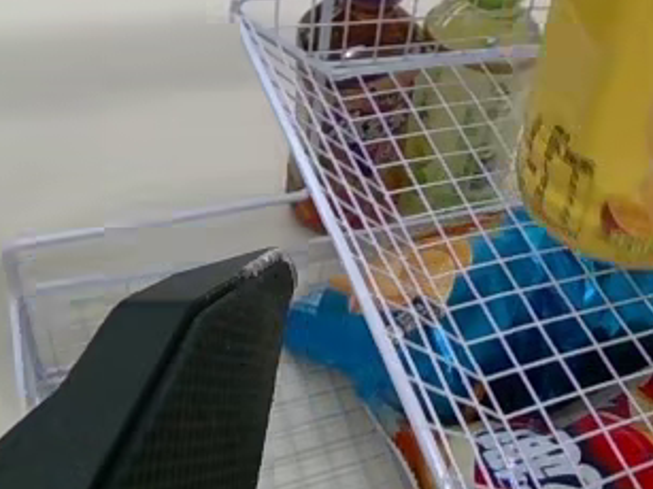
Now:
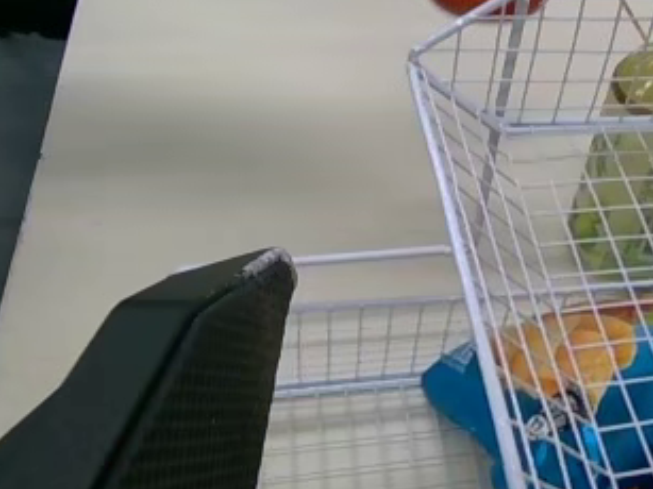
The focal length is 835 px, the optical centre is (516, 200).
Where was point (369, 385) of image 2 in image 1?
hidden
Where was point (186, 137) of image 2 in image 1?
out of view
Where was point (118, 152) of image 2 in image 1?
out of view
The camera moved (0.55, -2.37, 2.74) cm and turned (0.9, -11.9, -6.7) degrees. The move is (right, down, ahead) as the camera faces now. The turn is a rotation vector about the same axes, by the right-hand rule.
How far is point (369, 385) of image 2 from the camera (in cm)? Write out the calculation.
In image 1: hidden, so can't triangulate
Estimated depth ≈ 38.2 cm
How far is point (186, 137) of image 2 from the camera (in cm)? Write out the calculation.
In image 1: out of view, so can't triangulate
Estimated depth ≈ 47.9 cm
